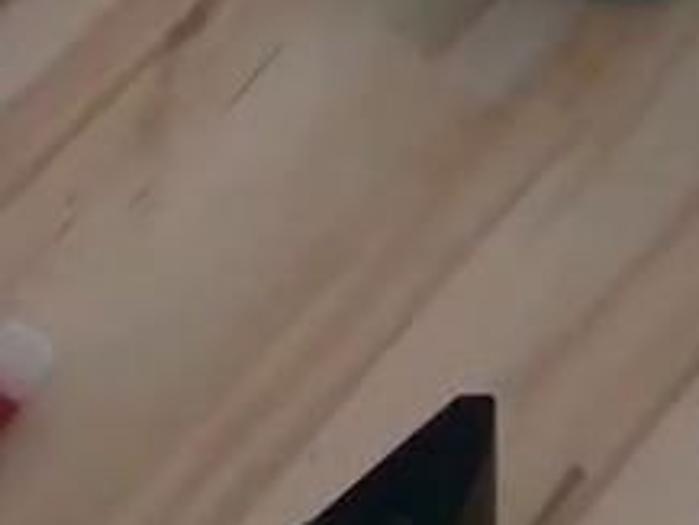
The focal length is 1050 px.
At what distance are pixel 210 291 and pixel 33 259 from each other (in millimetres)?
52

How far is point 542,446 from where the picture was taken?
0.28 m

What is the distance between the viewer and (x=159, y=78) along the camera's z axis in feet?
1.08

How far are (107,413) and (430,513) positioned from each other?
23.2 cm

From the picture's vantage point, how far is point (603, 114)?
0.31 metres

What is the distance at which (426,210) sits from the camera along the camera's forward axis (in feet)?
1.00

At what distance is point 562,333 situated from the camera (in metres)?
0.29

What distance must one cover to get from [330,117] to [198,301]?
0.07 m

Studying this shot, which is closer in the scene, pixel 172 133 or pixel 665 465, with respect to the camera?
pixel 665 465

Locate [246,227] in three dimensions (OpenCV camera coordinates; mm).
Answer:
(-28, -10, 310)

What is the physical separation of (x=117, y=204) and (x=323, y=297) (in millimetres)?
67

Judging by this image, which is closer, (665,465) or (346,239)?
(665,465)

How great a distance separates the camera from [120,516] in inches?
11.34

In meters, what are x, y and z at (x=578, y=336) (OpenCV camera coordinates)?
(0.064, 0.021, 0.287)

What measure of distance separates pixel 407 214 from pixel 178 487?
0.10 metres

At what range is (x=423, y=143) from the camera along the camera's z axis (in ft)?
1.02

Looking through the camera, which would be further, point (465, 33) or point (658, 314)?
point (465, 33)

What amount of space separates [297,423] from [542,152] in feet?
0.35

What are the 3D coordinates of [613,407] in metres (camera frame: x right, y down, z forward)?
(0.073, 0.040, 0.279)

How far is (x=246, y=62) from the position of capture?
32.8 cm

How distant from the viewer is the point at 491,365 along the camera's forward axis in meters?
0.29
